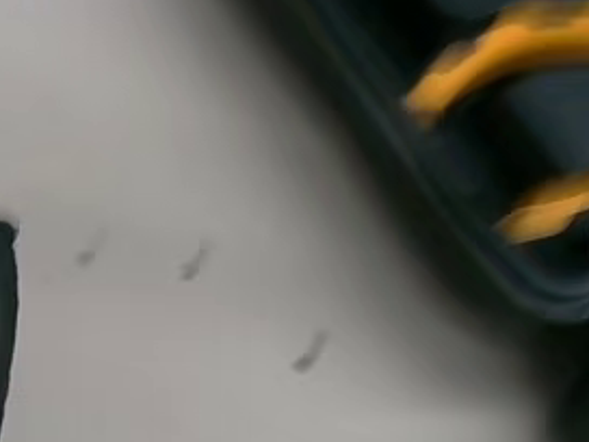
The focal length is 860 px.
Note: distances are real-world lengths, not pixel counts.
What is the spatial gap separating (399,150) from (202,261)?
0.046 m

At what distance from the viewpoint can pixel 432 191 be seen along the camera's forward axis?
0.559 ft

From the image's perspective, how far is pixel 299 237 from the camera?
168 mm

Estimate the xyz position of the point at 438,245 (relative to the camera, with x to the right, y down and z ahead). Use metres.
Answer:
(0.029, 0.005, 0.174)

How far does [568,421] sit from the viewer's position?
0.535 ft

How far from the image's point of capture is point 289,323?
0.161 metres

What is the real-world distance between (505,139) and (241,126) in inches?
2.21

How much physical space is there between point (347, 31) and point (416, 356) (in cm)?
6.9

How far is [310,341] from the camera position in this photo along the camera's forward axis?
0.160m

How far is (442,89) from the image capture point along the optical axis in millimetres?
178

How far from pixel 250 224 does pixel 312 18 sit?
0.048m

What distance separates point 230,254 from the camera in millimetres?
165

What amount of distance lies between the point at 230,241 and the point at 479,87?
2.55 inches

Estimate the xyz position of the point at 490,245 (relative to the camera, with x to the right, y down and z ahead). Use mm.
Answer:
(38, 5, 166)

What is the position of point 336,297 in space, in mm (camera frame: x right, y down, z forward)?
(8, 15, 164)

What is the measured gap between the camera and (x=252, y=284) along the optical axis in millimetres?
163

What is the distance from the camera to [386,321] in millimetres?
164
